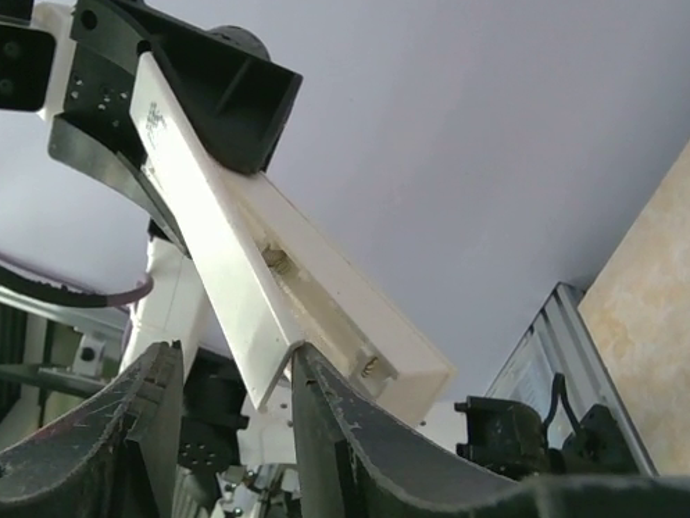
> Depth check: which is nearer the camera, the surface at [382, 439] or the surface at [556, 347]?
surface at [382, 439]
> Guess how far the surface at [74, 263] is from the lens. Measure in cm. Leave out the unit.
83.6
> What distance is the surface at [637, 92] from the camera at? Measure in cm. Leave out the unit.
69.4
> How distant is the surface at [382, 439] from the surface at [74, 263]? Measure in cm. Leave out the unit.
85.1
> i need the depth for the surface at [483, 439]
Measure in cm. Leave out the unit.
52.1
> What's the as-the-crow-flies distance from the surface at [483, 439] to the surface at [637, 92]? Measure in cm. Leave out the unit.
41.8
